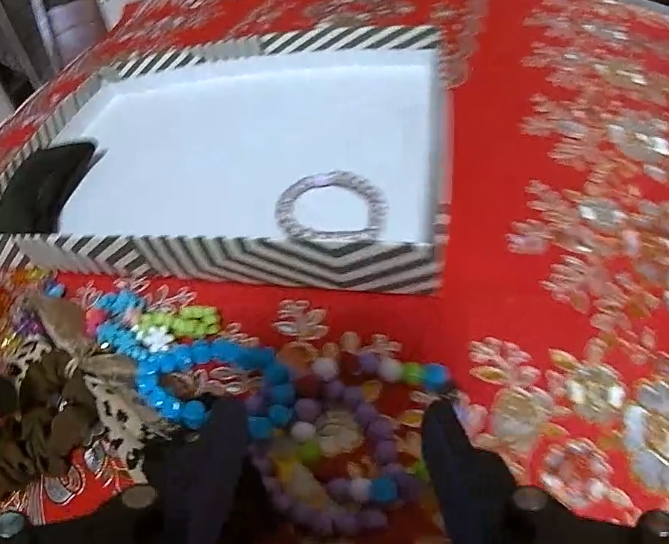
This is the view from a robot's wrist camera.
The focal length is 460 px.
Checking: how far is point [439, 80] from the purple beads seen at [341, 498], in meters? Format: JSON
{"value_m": 0.253}

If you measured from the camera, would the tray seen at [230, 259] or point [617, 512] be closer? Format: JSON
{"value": "point [617, 512]"}

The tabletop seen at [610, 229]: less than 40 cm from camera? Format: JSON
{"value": true}

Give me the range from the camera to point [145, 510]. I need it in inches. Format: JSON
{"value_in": 2.8}

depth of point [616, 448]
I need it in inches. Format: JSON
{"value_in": 5.8}

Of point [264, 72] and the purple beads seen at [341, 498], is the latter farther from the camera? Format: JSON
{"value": false}

